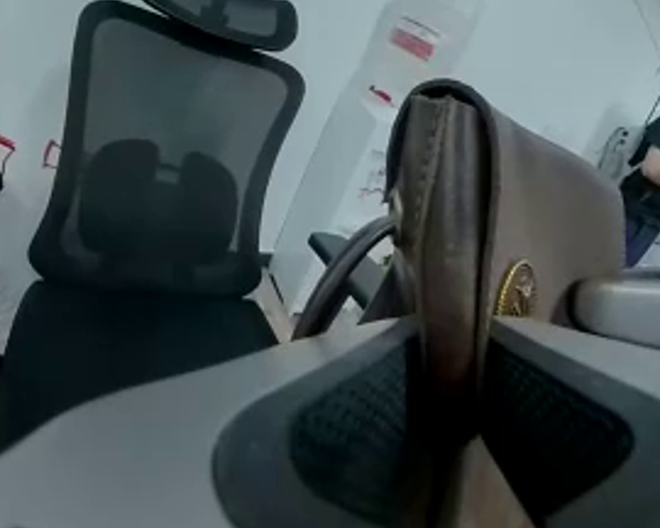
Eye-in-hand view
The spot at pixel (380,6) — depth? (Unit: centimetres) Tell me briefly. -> It's 103.6 cm away.
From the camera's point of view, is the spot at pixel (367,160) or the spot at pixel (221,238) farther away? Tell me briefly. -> It's the spot at pixel (367,160).
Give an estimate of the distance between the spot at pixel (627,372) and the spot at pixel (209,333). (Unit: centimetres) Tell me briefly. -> I'd say 81.5 cm.
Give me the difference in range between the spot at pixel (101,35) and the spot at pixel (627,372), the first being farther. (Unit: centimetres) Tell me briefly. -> Around 59.5 cm deeper.
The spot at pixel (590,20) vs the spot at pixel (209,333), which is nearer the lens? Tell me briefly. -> Pretty sure it's the spot at pixel (209,333).
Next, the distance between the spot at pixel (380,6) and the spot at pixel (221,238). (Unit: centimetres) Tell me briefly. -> Roughly 90.4 cm.
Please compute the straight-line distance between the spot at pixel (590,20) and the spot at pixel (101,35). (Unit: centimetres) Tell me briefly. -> Around 228.0 cm, point to point.
